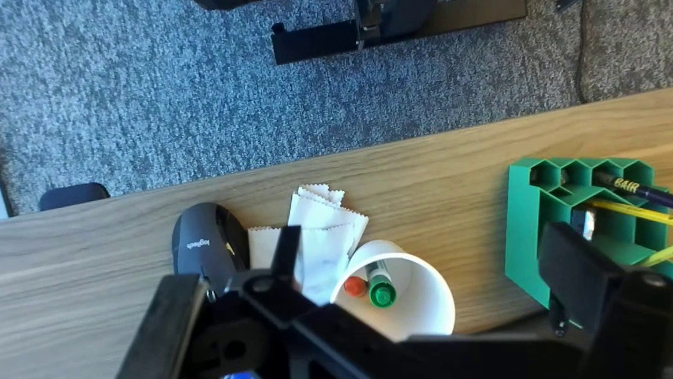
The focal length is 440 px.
**What's the straight distance from the rack at pixel (521, 236) over to the green-ended marker at pixel (382, 293)? No need to be exact.**
0.16 m

**the camera and the spot at pixel (491, 59) less than 2.5 m apart?**
yep

**how about the rack at pixel (521, 236), is it farther than 0.27 m from the camera**
yep

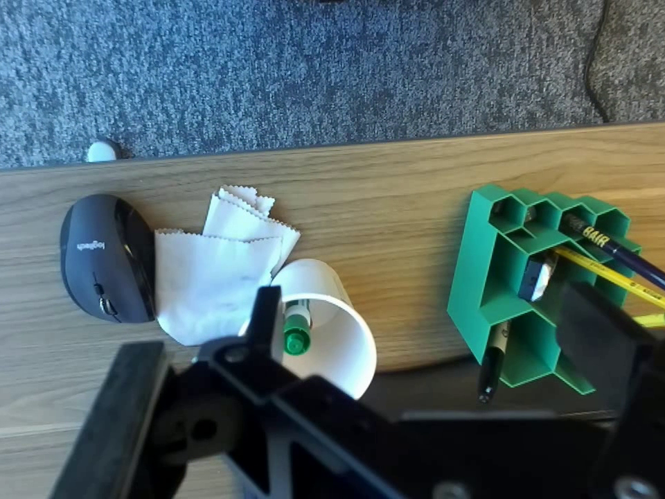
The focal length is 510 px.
**What's the straight distance from the spot at pixel (147, 41) over to the green-capped marker at pixel (297, 333)? No need to be exact.**
0.97 m

**the camera and the spot at pixel (96, 188) less than 0.31 m apart?**
nope

**how about the spot at pixel (84, 57), is it farther than 2 m from the camera**
nope

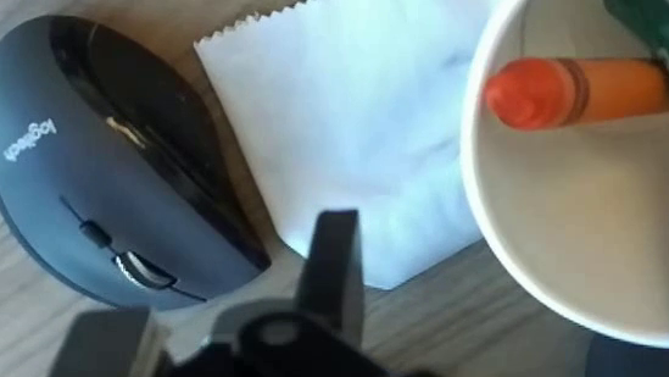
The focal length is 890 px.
**What's the straight distance from the spot at pixel (126, 225) over to the cup at pixel (602, 214)? No need to be exact.**
0.14 m

**the camera and the cup at pixel (602, 214) less than 0.09 m apart?**
nope

**how about the spot at pixel (353, 29), is it farther than 0.2 m from the camera**
yep

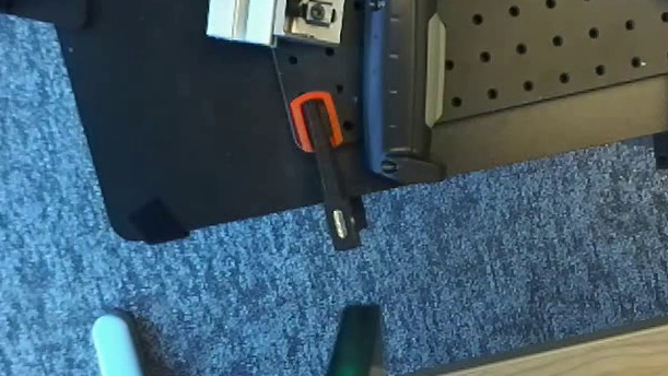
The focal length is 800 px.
**What's the straight distance from the spot at pixel (632, 263) over to the spot at pixel (179, 273)? No need to be exact.**
0.76 m

**the camera and the spot at pixel (632, 263) less than 2 m apart?**
yep

**how about the spot at pixel (147, 331), is it farther than 0.9 m from the camera**
yep

